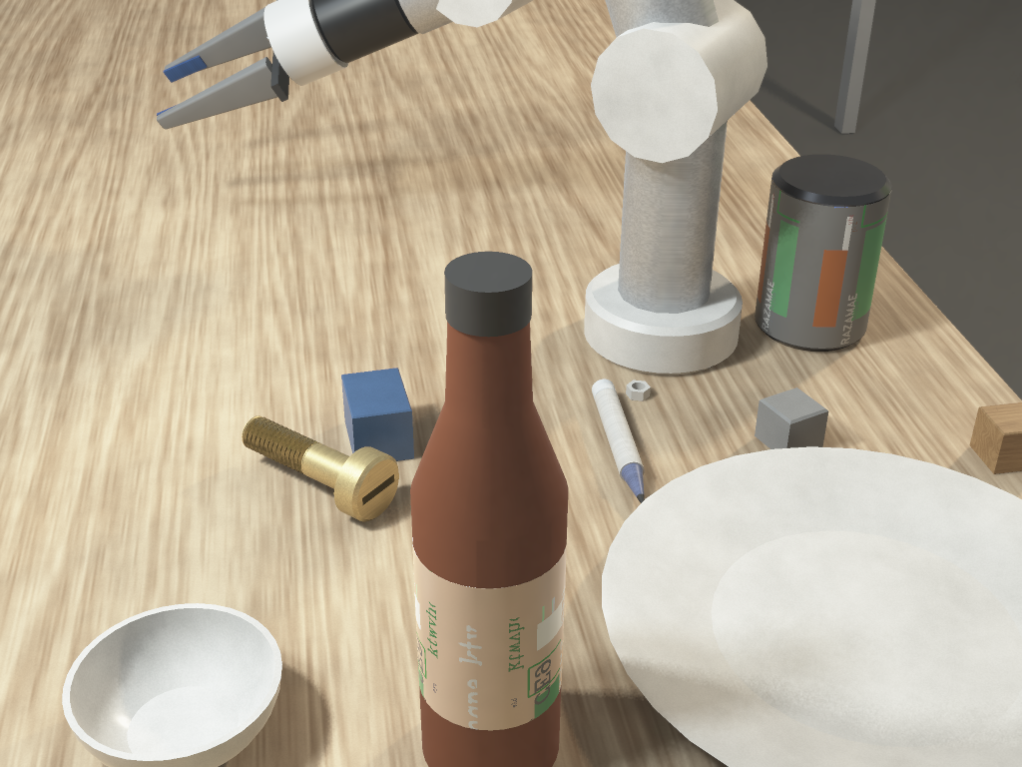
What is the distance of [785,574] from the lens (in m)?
0.650

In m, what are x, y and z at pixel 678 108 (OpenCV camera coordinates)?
(0.094, -0.154, 0.722)

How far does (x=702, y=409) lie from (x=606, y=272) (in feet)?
0.422

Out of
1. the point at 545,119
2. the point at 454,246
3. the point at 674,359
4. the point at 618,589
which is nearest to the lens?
the point at 618,589

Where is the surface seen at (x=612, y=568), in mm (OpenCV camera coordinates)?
(50, 91, 629)

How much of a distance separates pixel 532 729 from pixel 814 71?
9.948ft

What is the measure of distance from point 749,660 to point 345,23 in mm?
538

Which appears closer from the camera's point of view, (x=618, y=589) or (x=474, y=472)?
(x=474, y=472)

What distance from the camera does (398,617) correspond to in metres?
0.628

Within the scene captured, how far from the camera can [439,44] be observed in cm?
136.6

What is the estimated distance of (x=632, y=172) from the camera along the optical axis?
0.777m

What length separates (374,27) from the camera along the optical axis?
0.904 m

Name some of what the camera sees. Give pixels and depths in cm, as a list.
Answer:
- marker (619, 436): 73.4 cm
- bowl (174, 687): 58.2 cm

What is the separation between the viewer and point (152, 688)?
57.9 cm

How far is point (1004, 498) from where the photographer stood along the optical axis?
0.678m

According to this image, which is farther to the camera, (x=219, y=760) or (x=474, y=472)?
(x=219, y=760)

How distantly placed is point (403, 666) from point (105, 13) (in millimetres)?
1092

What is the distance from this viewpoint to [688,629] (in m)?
0.610
